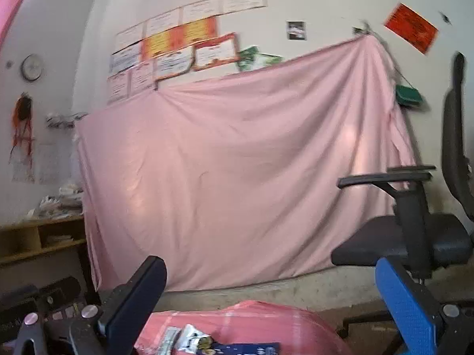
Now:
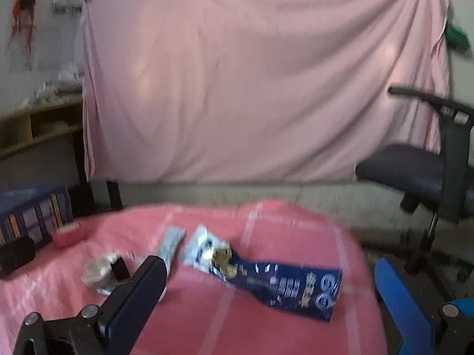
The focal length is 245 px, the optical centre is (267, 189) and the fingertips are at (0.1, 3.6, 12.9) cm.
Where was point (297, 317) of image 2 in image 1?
out of view
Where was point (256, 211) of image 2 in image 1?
[232, 310]
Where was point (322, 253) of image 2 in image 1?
[280, 334]
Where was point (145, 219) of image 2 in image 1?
[151, 322]
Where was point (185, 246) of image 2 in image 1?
[179, 339]
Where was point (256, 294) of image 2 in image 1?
out of view
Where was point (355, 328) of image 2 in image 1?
out of view
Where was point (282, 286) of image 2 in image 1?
out of view
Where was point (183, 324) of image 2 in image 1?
out of view
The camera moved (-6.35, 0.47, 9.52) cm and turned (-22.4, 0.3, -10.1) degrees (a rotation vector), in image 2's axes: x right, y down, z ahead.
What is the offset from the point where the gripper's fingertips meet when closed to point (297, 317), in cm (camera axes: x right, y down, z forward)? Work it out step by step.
Match in image 1: out of view, so can't triangulate
Estimated depth ~ 16.9 cm
Right of the camera ~ 2.3 cm
Down from the camera ~ 9.8 cm
Offset = (right, down, depth) - fingertips = (2.3, 9.8, 16.9) - (0.1, 3.6, 12.9) = (2.2, 6.2, 4.0) cm
Between the fingers? no
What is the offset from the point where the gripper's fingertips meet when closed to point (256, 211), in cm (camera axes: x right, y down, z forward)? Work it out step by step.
Match in image 1: (232, 310)
Lens distortion: too large to triangulate
Estimated depth ~ 30.2 cm
Right of the camera = (x - centre x) * depth / focal length = (256 - 267) * 30.2 / 245 = -1.4 cm
Down from the camera = (y - centre y) * depth / focal length = (211 - 189) * 30.2 / 245 = 2.7 cm
Offset = (right, down, depth) - fingertips = (-1.4, 2.7, 30.2) - (0.1, 3.6, 12.9) = (-1.5, -0.9, 17.3) cm
Between the fingers? no
